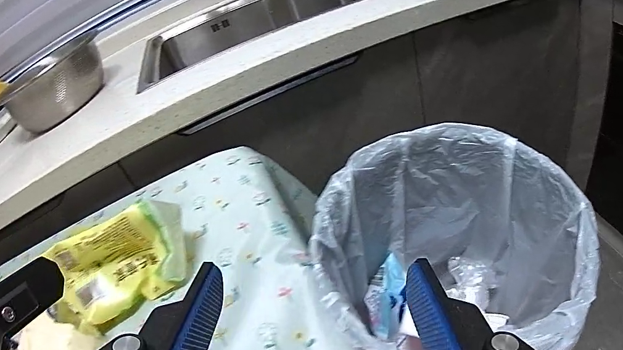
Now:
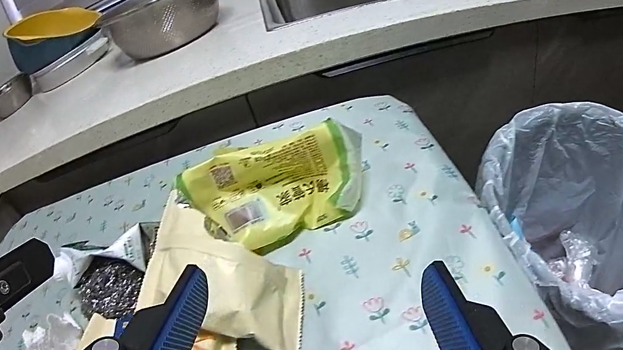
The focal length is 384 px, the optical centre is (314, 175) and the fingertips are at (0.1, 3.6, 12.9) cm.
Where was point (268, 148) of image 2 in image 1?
[94, 232]
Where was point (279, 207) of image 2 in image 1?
[117, 283]
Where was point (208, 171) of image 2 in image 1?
[55, 256]
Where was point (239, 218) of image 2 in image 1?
[86, 296]
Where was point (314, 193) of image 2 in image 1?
[147, 267]
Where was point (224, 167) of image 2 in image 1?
[65, 252]
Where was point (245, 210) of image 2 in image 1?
[89, 288]
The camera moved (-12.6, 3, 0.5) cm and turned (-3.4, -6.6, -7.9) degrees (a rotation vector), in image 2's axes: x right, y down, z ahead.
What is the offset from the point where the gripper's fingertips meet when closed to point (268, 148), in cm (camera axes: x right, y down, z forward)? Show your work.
Same point in image 1: (94, 232)
Lens distortion: too large to triangulate
Depth by eye ~ 31.6 cm
Right of the camera = (x - centre x) * depth / focal length = (268 - 314) * 31.6 / 384 = -3.8 cm
Down from the camera = (y - centre y) * depth / focal length = (148 - 175) * 31.6 / 384 = -2.2 cm
Offset = (right, down, depth) - fingertips = (-3.8, -2.2, 31.6) - (0.1, 3.6, 12.9) = (-3.9, -5.8, 18.7) cm
Would closing now pinch that exact spot? no
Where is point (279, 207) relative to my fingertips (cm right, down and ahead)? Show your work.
Same point in image 1: (117, 283)
Lens distortion: too large to triangulate
Depth by eye ~ 33.0 cm
Right of the camera = (x - centre x) * depth / focal length = (279 - 314) * 33.0 / 384 = -3.0 cm
Down from the camera = (y - centre y) * depth / focal length = (207 - 175) * 33.0 / 384 = 2.8 cm
Offset = (right, down, depth) - fingertips = (-3.0, 2.8, 33.0) - (0.1, 3.6, 12.9) = (-3.1, -0.8, 20.1) cm
Would closing now pinch that exact spot? no
